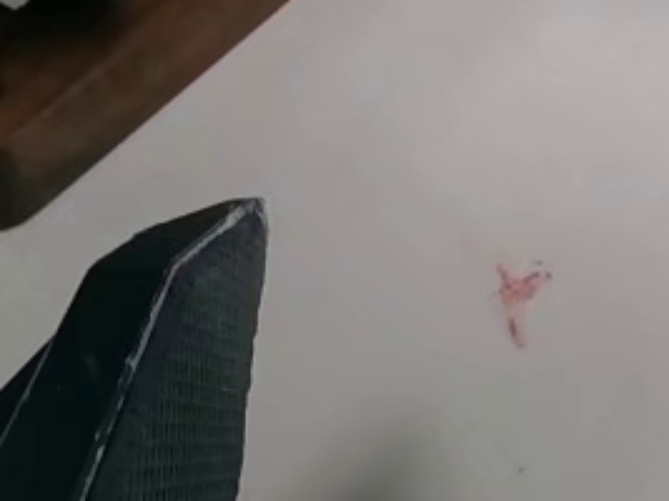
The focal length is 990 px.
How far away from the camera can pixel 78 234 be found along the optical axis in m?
0.169

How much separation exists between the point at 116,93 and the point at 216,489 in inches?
4.30

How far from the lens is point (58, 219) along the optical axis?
0.562 ft

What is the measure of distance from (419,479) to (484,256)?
0.042 m

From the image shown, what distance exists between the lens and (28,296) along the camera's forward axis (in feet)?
0.527

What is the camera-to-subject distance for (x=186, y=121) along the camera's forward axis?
7.38 inches

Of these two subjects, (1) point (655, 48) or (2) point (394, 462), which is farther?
(1) point (655, 48)

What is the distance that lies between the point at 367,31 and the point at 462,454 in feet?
0.319

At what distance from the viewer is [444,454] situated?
5.69 inches

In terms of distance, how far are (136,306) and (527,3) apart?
15.8 centimetres

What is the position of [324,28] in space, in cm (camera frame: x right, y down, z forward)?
(-0.2, -4.6, 20.5)

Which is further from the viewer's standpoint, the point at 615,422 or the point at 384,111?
the point at 384,111

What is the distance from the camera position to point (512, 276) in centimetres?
16.5

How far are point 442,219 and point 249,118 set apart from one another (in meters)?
0.043

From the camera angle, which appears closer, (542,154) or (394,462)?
(394,462)

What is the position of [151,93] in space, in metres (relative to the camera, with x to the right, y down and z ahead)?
(-0.034, -0.029, 0.187)

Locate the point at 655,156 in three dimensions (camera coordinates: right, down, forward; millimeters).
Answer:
(61, -18, 183)

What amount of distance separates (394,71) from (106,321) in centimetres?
13.2

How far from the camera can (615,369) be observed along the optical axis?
153 millimetres

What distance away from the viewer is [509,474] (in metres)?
0.143

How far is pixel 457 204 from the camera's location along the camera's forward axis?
0.574ft
